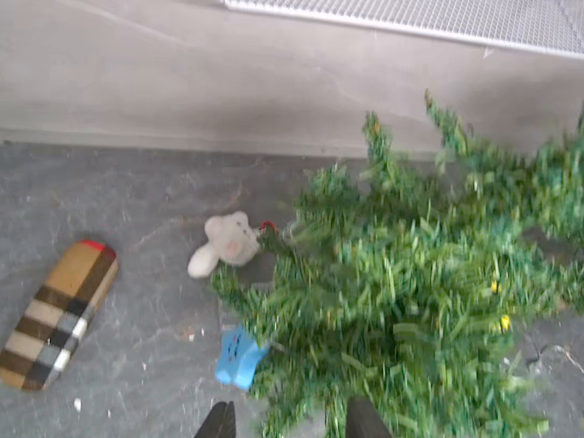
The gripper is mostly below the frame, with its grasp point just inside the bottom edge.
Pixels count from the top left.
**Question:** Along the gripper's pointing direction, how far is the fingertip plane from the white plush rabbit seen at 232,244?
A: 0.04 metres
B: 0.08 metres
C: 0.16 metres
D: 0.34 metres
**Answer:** D

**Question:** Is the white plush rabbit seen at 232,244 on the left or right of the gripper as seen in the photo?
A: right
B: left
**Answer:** B

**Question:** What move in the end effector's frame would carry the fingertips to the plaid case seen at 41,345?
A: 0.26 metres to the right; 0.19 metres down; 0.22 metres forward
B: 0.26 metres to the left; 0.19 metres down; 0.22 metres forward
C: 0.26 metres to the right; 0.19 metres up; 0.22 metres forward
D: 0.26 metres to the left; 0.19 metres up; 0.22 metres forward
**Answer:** B

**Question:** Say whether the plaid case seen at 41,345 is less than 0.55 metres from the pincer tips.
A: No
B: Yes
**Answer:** B

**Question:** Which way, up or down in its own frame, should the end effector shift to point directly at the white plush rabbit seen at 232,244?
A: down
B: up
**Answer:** A

